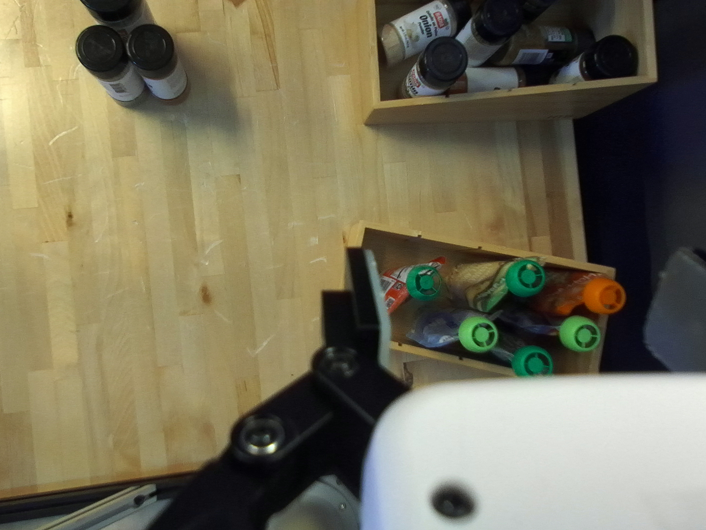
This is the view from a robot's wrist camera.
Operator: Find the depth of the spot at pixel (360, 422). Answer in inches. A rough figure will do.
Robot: ~4in
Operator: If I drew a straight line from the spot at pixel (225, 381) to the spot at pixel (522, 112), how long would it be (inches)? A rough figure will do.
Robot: ~18in
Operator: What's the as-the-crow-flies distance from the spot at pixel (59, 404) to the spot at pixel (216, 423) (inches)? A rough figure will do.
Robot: ~7in
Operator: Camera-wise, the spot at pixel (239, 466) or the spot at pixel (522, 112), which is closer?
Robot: the spot at pixel (239, 466)
